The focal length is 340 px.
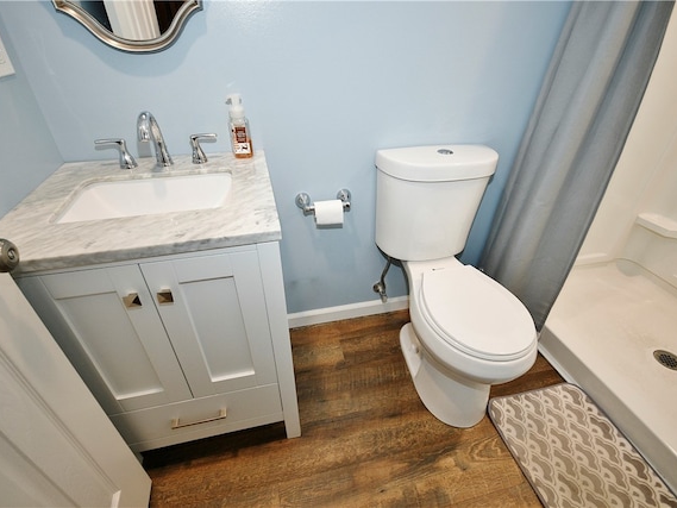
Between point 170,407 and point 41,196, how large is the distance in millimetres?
675

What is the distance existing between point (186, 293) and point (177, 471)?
72 centimetres

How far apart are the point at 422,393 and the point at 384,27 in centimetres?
129

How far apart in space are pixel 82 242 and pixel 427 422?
1.20m

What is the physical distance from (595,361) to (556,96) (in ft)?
3.31

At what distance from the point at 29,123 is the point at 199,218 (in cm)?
61

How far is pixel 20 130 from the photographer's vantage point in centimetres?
92

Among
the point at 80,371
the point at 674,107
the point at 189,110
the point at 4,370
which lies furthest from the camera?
the point at 674,107

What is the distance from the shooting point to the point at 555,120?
3.65 feet

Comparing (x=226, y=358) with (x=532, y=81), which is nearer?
(x=226, y=358)

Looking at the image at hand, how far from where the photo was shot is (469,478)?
3.56 feet

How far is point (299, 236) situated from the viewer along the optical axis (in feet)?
4.55

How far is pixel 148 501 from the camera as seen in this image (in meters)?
1.04

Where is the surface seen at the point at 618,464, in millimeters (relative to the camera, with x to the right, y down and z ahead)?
(921, 693, 1080)

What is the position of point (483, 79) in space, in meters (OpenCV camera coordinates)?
(0.51, -0.61, 1.17)

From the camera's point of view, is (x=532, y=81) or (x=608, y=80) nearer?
(x=608, y=80)

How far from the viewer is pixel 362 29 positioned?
103cm

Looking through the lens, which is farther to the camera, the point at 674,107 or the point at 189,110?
the point at 674,107

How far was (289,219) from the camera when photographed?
4.38 ft

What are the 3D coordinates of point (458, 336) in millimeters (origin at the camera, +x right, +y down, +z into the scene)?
(358, 244, 992)

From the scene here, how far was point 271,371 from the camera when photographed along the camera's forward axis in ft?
3.29

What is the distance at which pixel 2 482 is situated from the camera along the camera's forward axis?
54 cm

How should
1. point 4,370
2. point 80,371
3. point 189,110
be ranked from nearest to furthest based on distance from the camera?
point 4,370
point 80,371
point 189,110
